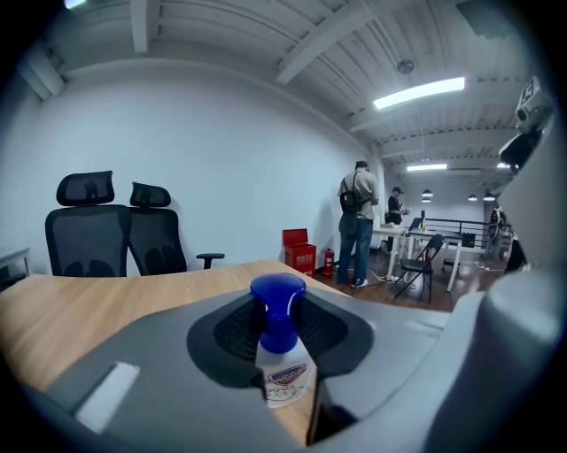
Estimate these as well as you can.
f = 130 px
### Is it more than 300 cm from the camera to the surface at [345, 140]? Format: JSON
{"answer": false}

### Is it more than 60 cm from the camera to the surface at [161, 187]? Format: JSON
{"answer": true}

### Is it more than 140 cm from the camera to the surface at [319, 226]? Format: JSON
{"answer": true}

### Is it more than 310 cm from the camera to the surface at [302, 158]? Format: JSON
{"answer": false}

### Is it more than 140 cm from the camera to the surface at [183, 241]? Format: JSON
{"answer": false}

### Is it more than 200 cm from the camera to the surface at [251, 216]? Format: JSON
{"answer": false}

